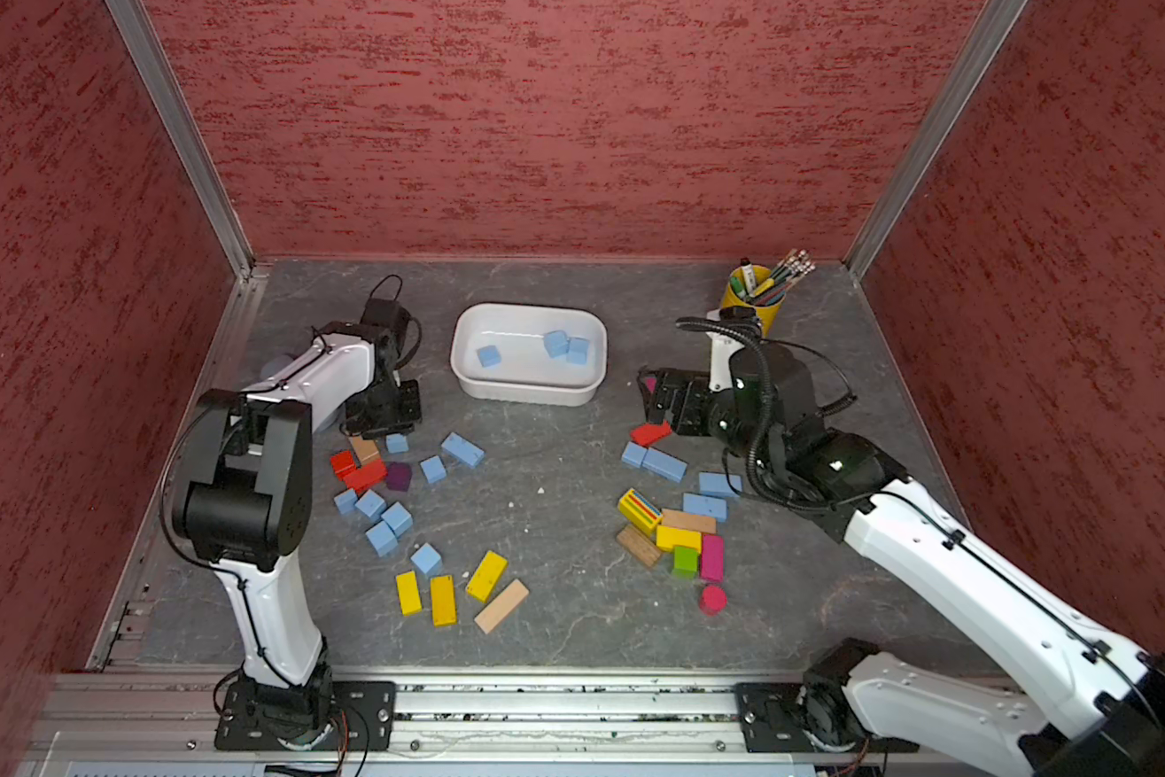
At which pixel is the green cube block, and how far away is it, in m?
(685, 564), 0.846 m
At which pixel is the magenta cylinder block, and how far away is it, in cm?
(712, 600), 82.8 cm
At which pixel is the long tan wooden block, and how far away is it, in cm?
(492, 614), 82.1 cm
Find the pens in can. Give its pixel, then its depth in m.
(768, 289), 1.017 m
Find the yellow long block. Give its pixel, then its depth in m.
(485, 578), 0.850 m
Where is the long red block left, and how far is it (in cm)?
(342, 464), 93.4 cm
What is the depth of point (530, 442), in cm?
99.3
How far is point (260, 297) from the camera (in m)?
1.19
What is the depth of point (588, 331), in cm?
107.6
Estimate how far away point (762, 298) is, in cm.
103.1
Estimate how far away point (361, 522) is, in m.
0.91
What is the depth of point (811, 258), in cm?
100.3
